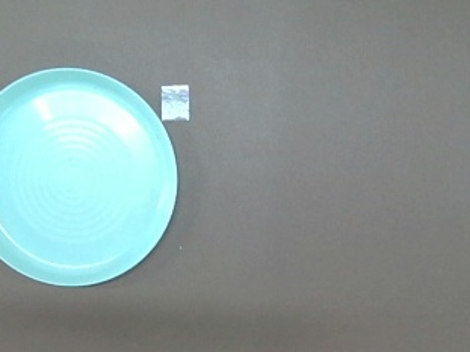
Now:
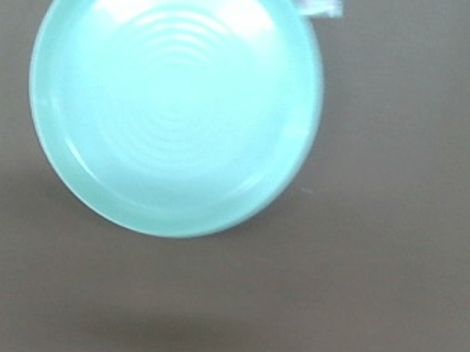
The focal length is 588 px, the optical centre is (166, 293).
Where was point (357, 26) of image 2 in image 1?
[203, 126]
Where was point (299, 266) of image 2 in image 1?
[181, 307]
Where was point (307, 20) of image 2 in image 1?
[166, 122]
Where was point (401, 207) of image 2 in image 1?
[255, 256]
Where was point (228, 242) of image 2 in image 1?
[123, 290]
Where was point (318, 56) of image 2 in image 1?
[177, 147]
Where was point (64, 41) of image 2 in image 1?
out of view
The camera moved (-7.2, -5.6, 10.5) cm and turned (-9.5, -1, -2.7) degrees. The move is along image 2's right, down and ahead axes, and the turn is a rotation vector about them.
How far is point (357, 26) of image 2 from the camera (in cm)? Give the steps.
Match in image 1: (203, 126)
Lens distortion: small
With the camera's turn undone = (203, 126) rotated by (9.5, 1, 2.7) degrees = (227, 16)
Shift in x = 227 - 357 = -130 px
Pixels from centre = 227 - 166 = 61 px
Depth = (focal length * move right - pixels from centre * move ahead) / shift = (588 * (-7.2) - 61 * 10.5) / (-130) = (-4233.6 - 640.5) / (-130) = -4874.1 / (-130) = 37.5 cm
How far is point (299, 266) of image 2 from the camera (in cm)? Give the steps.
Match in image 1: (181, 307)
Lens distortion: small
With the camera's turn undone = (181, 307) rotated by (9.5, 1, 2.7) degrees = (193, 210)
Shift in x = 193 - 299 = -106 px
Pixels from centre = 193 - 166 = 27 px
Depth = (focal length * move right - pixels from centre * move ahead) / shift = (588 * (-7.2) - 27 * 10.5) / (-106) = (-4233.6 - 283.5) / (-106) = -4517.1 / (-106) = 42.6 cm
